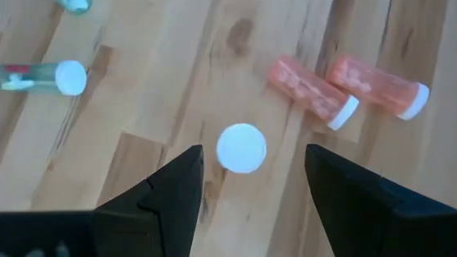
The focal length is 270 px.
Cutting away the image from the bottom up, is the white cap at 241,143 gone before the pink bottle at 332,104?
yes
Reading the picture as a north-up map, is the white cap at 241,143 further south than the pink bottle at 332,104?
yes
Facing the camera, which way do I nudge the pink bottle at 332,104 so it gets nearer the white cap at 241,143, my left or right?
right
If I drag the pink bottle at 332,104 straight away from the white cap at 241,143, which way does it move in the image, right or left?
right
